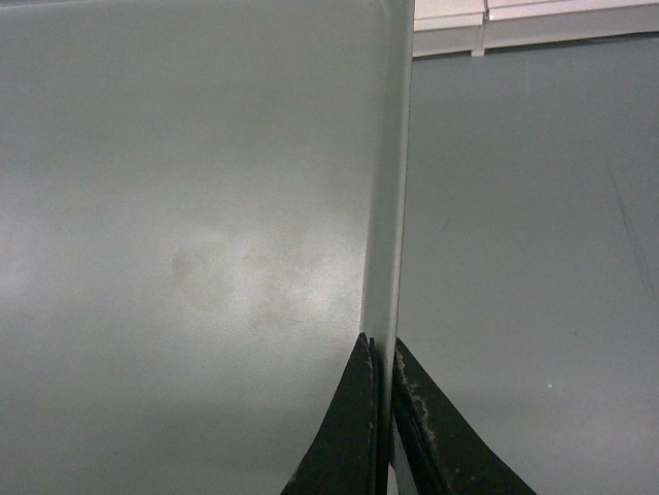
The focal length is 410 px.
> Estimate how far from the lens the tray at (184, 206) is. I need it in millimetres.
Somewhere near 130 millimetres.
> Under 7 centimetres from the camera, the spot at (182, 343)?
No
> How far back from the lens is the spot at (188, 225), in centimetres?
Around 12.7 centimetres.
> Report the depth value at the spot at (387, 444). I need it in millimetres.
Maybe 86 millimetres.
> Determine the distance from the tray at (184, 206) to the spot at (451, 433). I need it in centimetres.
Close to 10.1 centimetres.
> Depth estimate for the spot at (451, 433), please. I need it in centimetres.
Depth: 6.8 centimetres.
